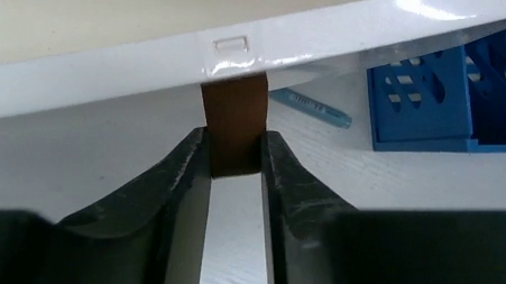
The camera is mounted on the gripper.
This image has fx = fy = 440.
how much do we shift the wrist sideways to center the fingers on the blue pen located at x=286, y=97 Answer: 3.1 cm to the right
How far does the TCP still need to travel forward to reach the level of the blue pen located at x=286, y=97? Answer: Approximately 12.9 cm
